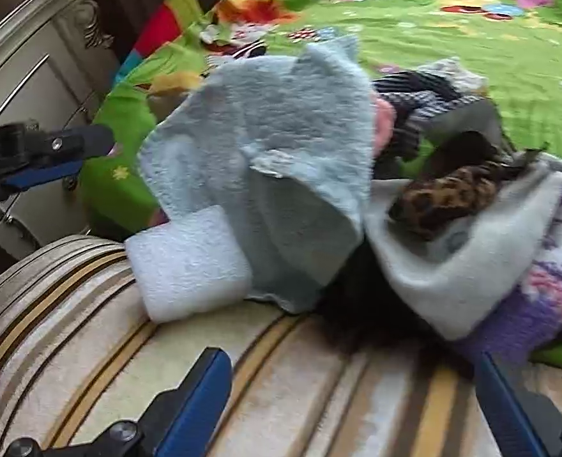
Question: Measure the spot at (241, 102) to the spot at (490, 347), straight line. Use cm. Just the number.
Answer: 19.4

Question: Find the depth of the spot at (403, 412). Use cm. Just the number.
Answer: 13.9

Question: How far are the spot at (496, 236) and the spot at (403, 412) from each other, in cm? Just the number.
Answer: 8.4

Question: depth check: the spot at (241, 102) vs the spot at (496, 236), which is farther
Answer: spot at (241, 102)

Question: What is the Euclidean distance between the spot at (323, 369) and the spot at (91, 116), in cm? Just the number.
Answer: 57.9

Question: If I'm looking through this camera, how far away is the spot at (323, 369), in cm? Just the number.
Answer: 16.6

Question: In this image, is the spot at (490, 347) over 6 centimeters away from the camera? (Y/N)
Answer: Y

